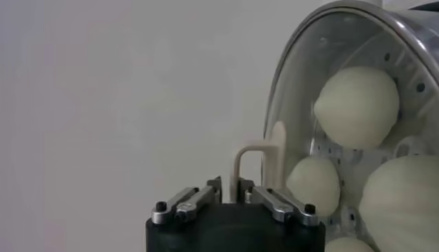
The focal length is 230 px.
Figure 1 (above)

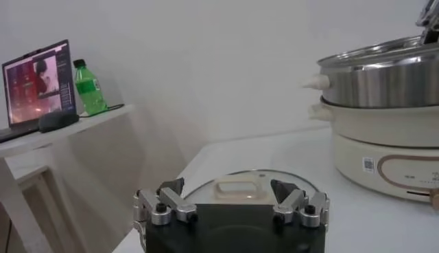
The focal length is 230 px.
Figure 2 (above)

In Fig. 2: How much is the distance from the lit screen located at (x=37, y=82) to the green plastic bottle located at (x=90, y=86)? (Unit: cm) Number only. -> 30.9
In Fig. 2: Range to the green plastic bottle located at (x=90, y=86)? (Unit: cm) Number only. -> 67.4
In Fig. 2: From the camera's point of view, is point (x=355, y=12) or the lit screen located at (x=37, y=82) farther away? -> lit screen located at (x=37, y=82)
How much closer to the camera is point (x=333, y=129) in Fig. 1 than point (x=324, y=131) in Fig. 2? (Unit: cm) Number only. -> 49.6
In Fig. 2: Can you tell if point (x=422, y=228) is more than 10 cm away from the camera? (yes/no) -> Yes.
